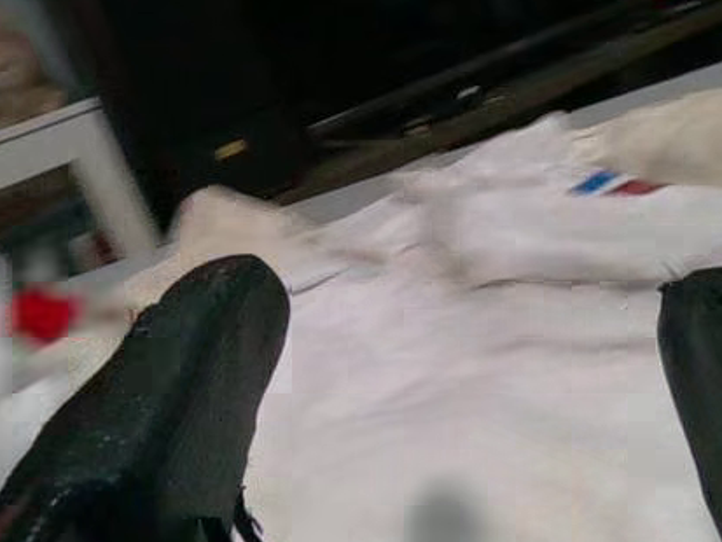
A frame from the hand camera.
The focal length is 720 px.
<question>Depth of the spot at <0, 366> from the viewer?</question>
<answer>22.9 centimetres</answer>
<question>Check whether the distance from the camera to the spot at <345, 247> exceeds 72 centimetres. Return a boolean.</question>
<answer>False</answer>
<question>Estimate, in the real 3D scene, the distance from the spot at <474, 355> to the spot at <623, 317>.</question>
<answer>5.2 centimetres</answer>
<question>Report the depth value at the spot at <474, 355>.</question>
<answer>24.2 centimetres</answer>
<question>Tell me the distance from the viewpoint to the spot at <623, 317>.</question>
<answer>23.4 centimetres</answer>
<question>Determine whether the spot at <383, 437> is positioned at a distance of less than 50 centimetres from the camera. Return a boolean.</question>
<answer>True</answer>
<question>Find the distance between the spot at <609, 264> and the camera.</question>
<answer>26.8 centimetres</answer>
